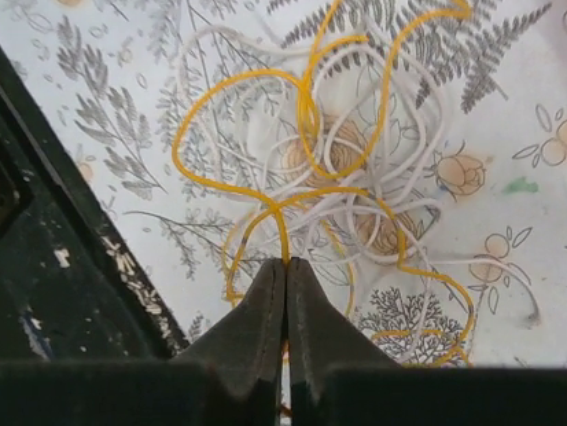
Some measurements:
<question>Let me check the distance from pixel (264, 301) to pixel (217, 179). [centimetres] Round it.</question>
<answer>16</answer>
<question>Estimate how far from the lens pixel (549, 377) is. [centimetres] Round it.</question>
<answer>3</answer>
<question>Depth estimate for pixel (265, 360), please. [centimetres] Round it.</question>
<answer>8</answer>
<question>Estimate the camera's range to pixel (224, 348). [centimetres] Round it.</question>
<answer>9</answer>
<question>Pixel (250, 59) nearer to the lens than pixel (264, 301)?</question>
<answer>no</answer>
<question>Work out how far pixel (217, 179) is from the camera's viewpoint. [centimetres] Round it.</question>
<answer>26</answer>
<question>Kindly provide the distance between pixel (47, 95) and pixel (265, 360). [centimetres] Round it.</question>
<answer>27</answer>
